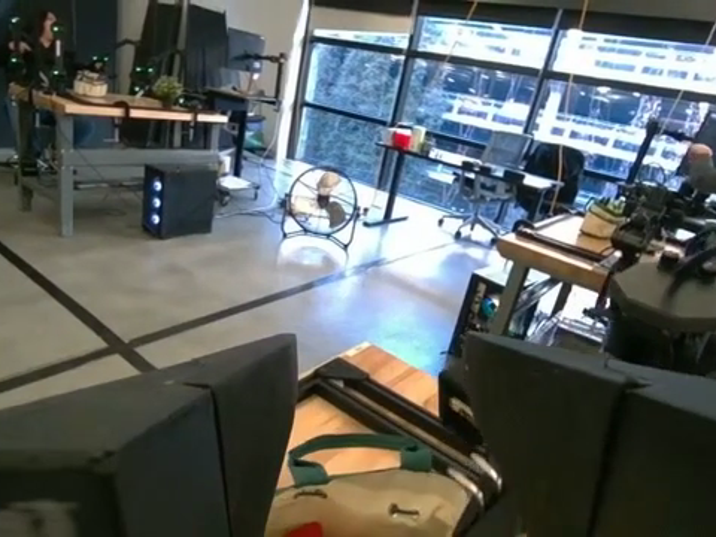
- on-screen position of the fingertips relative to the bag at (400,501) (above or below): above
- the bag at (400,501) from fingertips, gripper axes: right by 3.7 cm, down by 23.7 cm and forward by 19.2 cm
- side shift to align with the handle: left by 3.4 cm
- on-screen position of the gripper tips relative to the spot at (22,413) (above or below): above
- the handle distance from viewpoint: 37.2 cm
